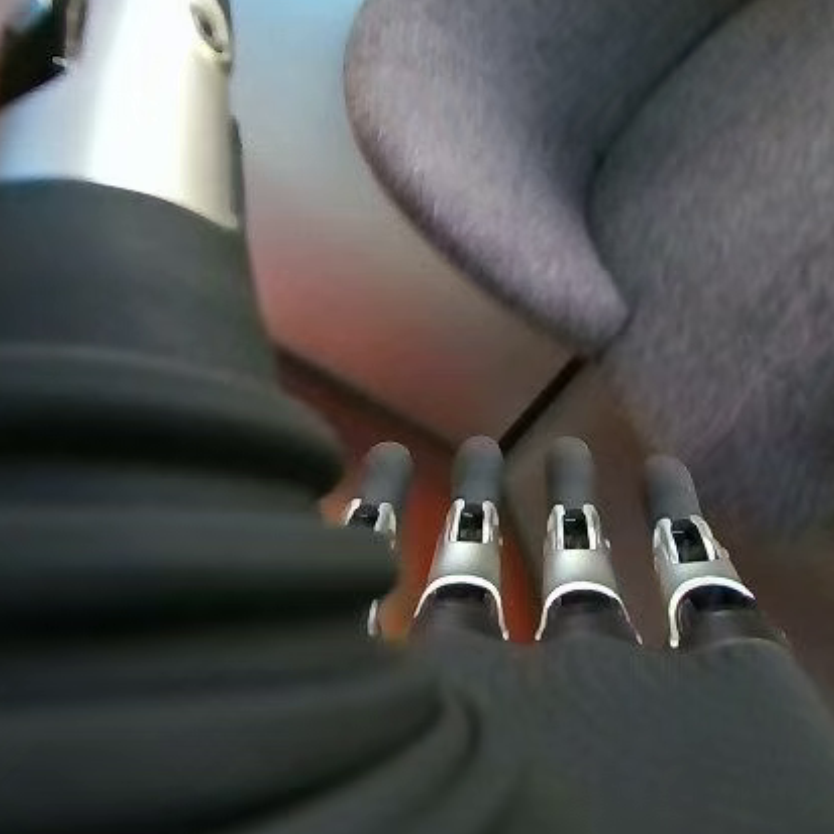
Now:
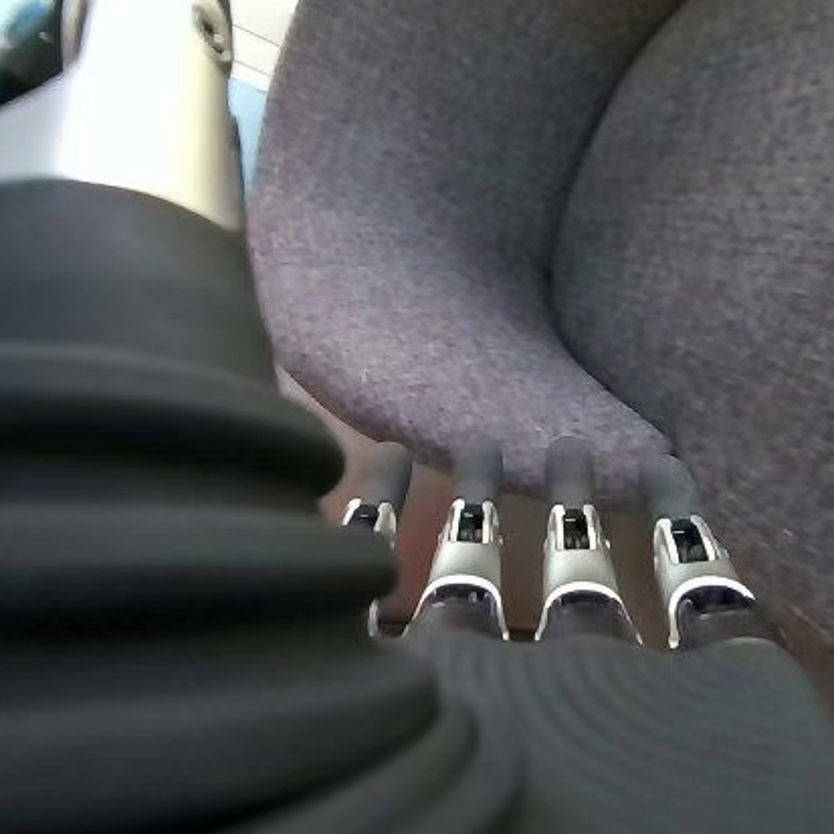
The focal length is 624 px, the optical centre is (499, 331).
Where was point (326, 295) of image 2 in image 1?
[411, 99]
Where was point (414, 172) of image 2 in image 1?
[523, 23]
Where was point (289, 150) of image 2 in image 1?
out of view
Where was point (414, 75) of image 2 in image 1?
out of view
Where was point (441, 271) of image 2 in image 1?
[511, 119]
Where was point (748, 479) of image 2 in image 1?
[665, 347]
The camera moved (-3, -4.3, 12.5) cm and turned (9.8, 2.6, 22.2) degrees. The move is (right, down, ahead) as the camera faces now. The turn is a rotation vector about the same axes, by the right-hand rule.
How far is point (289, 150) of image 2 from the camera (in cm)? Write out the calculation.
In image 1: out of view, so can't triangulate
Depth by eye ≈ 72.7 cm
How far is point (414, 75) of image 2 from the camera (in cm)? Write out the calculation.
In image 1: out of view, so can't triangulate
Depth by eye ≈ 73.1 cm
